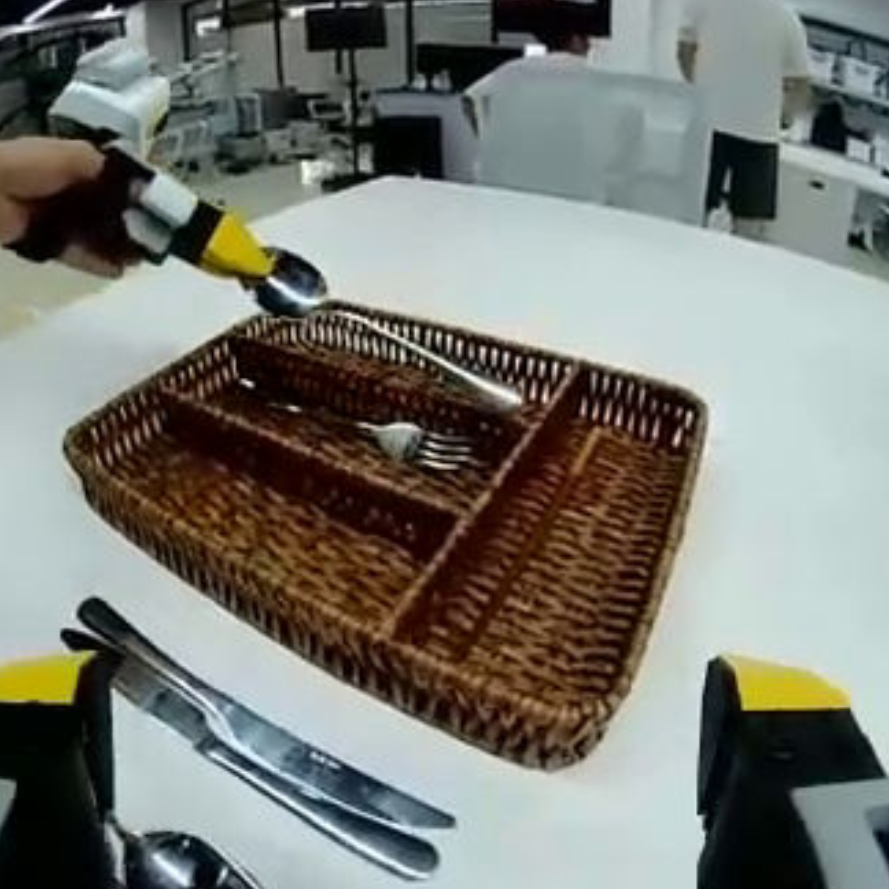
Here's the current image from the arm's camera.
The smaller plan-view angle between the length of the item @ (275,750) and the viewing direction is 64°.
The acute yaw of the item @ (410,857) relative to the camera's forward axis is 65°.
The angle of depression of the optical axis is 38°.
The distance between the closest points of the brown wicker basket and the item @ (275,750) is 3.1 cm.
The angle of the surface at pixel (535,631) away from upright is 89°.
